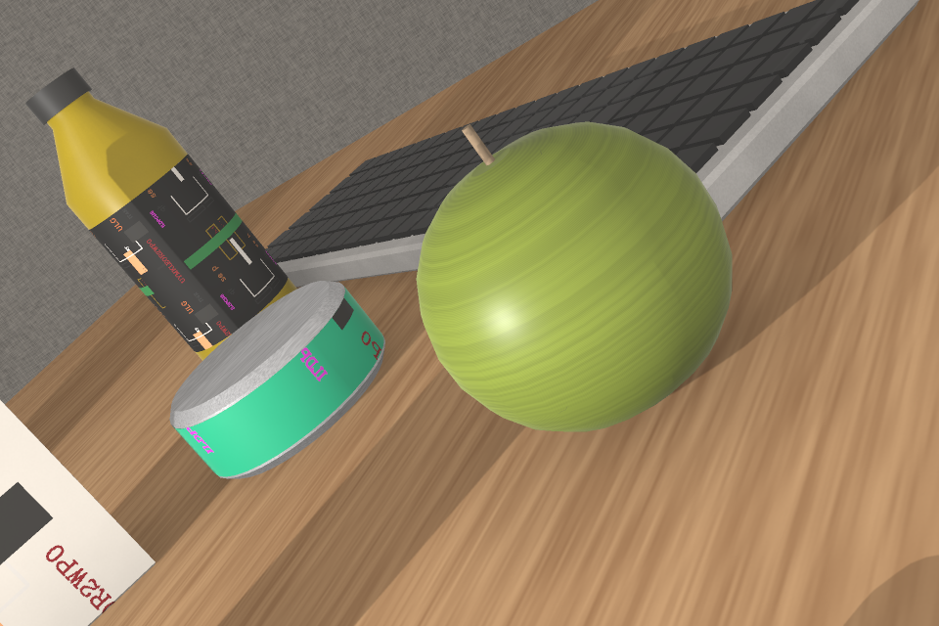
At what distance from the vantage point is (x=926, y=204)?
27.2 cm

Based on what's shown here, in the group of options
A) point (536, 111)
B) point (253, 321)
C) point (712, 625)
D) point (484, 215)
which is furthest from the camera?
point (536, 111)

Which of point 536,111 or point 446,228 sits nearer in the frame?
point 446,228

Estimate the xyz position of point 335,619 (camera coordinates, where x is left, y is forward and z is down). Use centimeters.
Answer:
(3.4, 28.5, 7.9)

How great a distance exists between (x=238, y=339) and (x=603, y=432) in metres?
0.216

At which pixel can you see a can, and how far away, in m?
(279, 380), 0.395 m

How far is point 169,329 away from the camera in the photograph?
787mm

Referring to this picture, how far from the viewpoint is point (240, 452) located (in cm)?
40.5

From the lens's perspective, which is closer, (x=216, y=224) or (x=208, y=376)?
(x=208, y=376)

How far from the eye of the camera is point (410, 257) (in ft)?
1.642

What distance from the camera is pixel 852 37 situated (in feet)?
1.212

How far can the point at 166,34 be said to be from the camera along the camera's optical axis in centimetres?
345.8

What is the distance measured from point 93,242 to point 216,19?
80.5 cm

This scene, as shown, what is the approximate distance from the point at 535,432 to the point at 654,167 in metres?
0.087

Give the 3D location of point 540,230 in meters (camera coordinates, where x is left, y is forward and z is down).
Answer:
(-0.015, 0.238, -0.018)

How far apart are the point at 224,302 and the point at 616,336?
36.1 cm

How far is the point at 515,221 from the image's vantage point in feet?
0.791

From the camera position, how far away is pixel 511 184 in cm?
24.7
